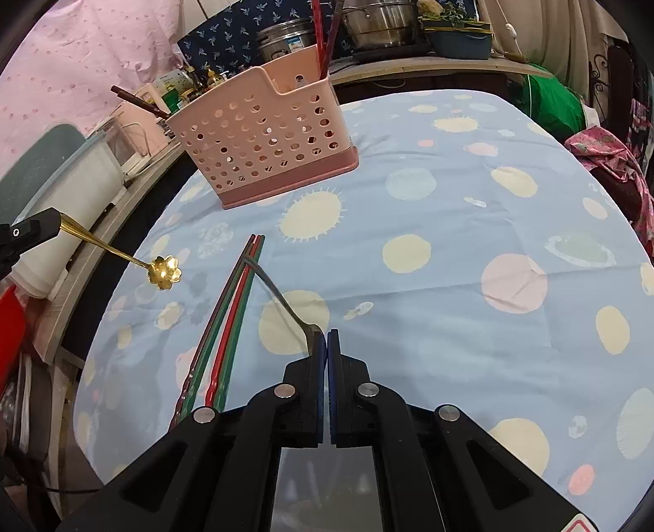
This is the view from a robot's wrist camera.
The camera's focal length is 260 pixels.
Prompt: What depth would a depth sensor at the camera report for pixel (434, 140), in centimeters?
Response: 26.1 centimetres.

Prompt: What depth would a depth sensor at the camera report for pixel (459, 273), in centimeters?
Response: 15.1 centimetres.

Prompt: What depth would a depth sensor at the camera report for pixel (163, 246), in centimeters?
Response: 32.8 centimetres.

Prompt: What depth would a depth sensor at the camera report for pixel (282, 187), in centimeters?
Response: 28.5 centimetres.

Prompt: What depth would a depth sensor at the camera report for pixel (142, 213), in centimeters?
Response: 58.3 centimetres.

Prompt: What depth would a depth sensor at the camera report for pixel (269, 127), in centimeters?
Response: 23.2 centimetres.

Prompt: What's the camera's distance to pixel (364, 215), in centimeters?
Response: 21.5 centimetres.

Prompt: How far is it from pixel (163, 246) over to pixel (269, 127), in centimeters?
Response: 23.6 centimetres.

